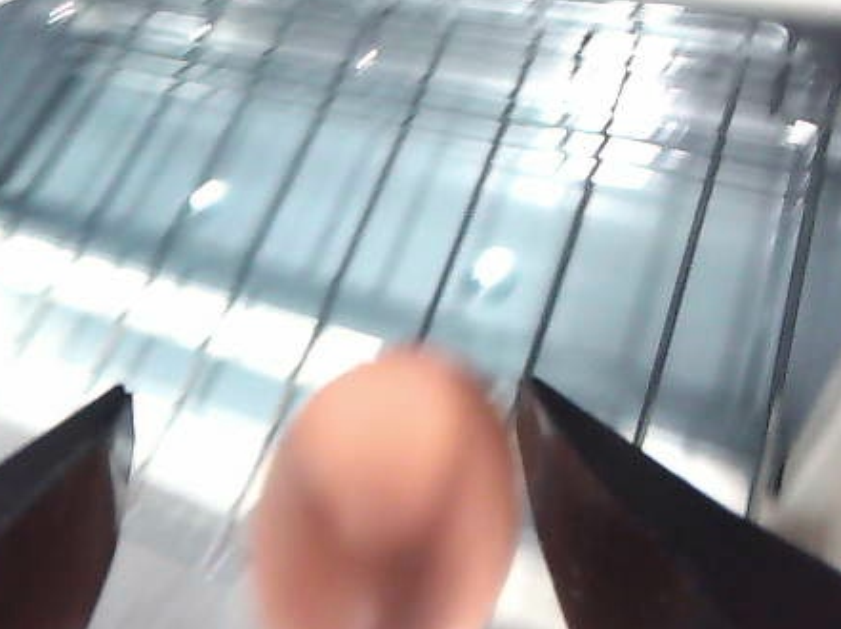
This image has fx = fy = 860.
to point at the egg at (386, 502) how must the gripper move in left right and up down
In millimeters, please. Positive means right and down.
8, 15

